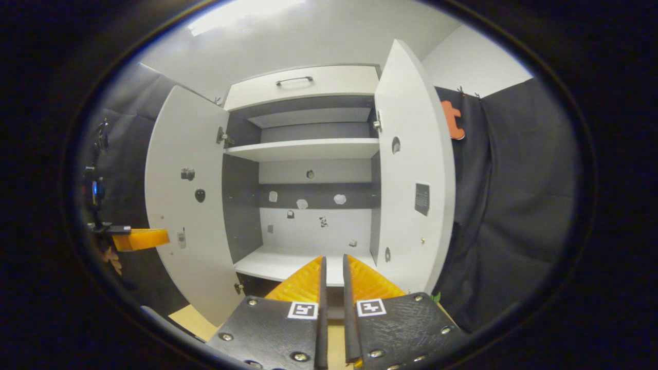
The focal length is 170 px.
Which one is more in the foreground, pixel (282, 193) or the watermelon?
I can't see the watermelon here.

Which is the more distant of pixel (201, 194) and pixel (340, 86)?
pixel (340, 86)

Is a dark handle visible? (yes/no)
yes

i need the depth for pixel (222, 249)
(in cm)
37.7 cm

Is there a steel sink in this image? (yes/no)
no

